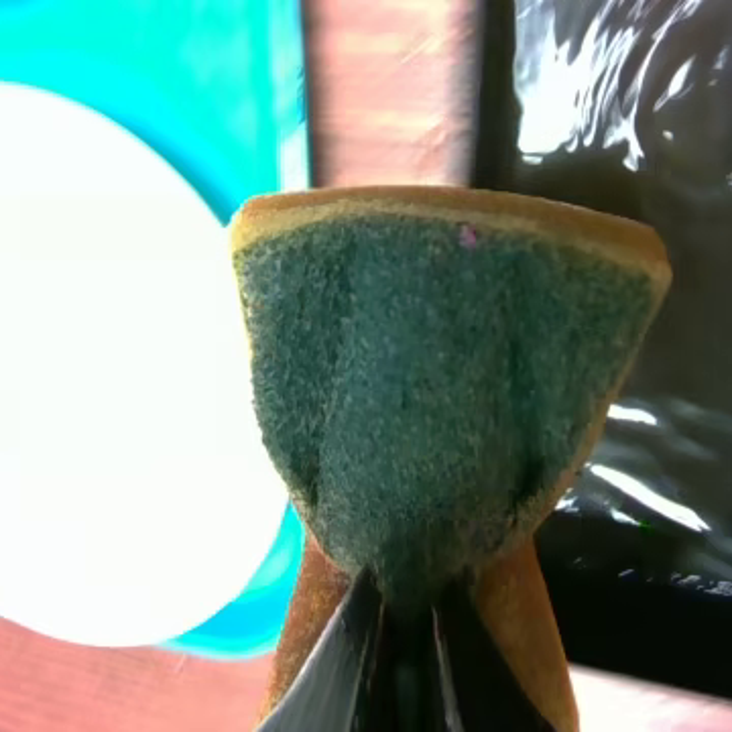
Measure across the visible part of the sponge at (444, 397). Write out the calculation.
True span ~ 5.1 cm
Edges: (256, 411), (619, 385)
Span in the image = sqrt((619 - 256)**2 + (411 - 385)**2) = 364 px
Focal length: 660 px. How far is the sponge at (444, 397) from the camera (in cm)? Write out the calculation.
Depth = focal length * true span / span in the image = 660 * 5.1 / 364 = 9.2 cm
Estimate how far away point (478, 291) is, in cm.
8.7
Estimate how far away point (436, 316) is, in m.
0.087
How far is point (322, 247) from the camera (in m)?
0.089
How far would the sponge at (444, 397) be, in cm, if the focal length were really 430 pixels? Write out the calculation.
Depth = focal length * true span / span in the image = 430 * 5.1 / 364 = 6.0 cm
